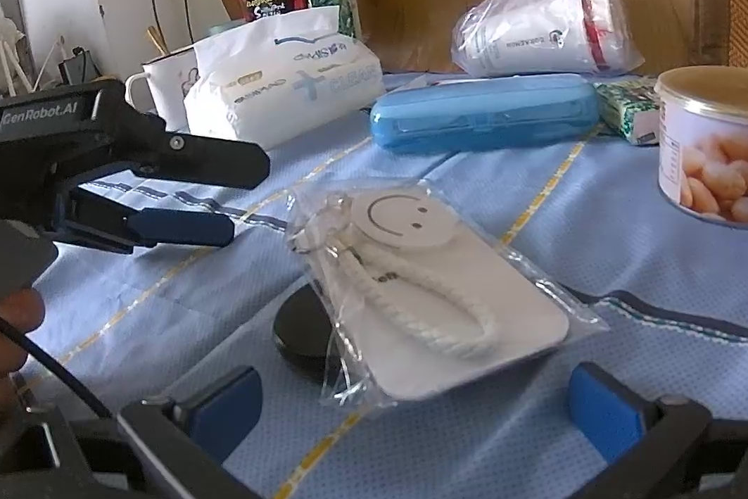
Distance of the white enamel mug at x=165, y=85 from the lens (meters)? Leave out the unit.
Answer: 0.471
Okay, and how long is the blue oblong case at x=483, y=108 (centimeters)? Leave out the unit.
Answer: 12.6
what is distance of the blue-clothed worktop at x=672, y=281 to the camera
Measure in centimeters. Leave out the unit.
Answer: 15.9
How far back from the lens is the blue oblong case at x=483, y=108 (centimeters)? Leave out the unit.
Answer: 27.4
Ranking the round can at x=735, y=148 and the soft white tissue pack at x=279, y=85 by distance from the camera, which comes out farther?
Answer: soft white tissue pack
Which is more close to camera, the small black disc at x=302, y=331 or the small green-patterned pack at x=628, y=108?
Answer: small black disc
